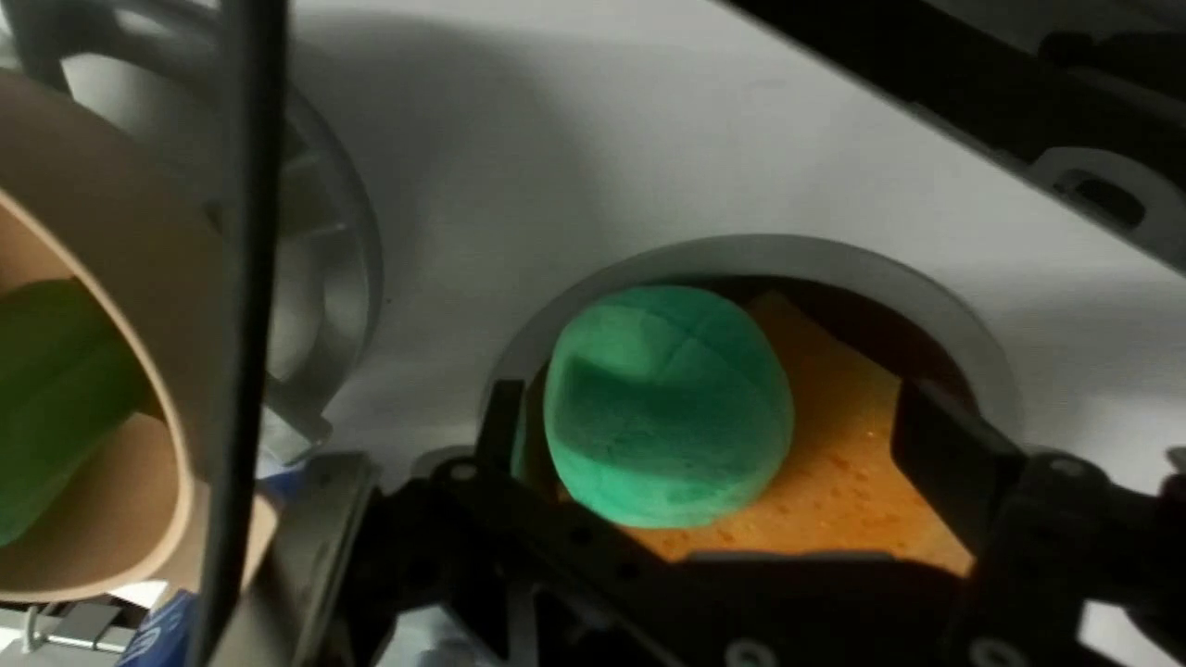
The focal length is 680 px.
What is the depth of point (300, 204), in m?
0.17
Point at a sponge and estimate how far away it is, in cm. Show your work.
Position in the image: (669, 410)
Opposite edges: (544, 407), (792, 407)
Size in pixels = 792 - 544 = 248 px
Physical size: about 6.2 cm
Depth = focal length * physical size / size in pixels = 680 * 6.2 / 248 = 17.0 cm
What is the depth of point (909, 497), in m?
0.18
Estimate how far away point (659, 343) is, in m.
0.16
